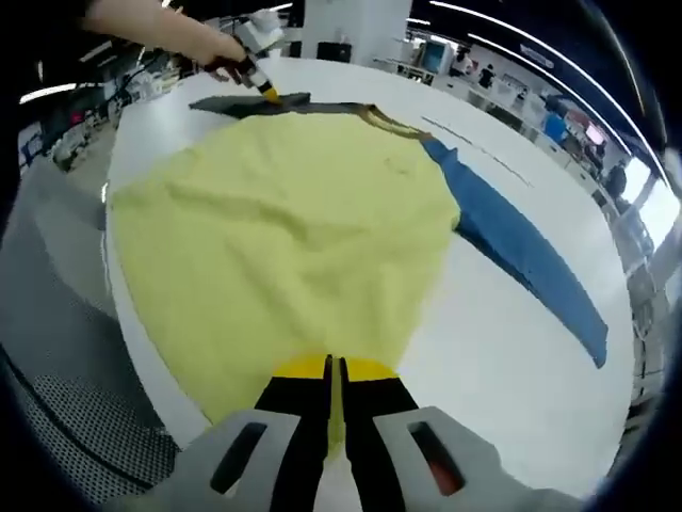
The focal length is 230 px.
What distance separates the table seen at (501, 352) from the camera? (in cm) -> Depth: 12.3 centimetres.
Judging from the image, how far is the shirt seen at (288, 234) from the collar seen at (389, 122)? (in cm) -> Just about 29.3 centimetres.
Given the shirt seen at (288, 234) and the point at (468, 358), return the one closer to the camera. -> The point at (468, 358) is closer to the camera.
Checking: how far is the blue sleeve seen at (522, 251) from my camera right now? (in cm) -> That's 18.4 centimetres.
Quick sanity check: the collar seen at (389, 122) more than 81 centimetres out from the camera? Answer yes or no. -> No.
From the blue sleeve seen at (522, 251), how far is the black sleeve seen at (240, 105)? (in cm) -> They're about 54.9 centimetres apart.
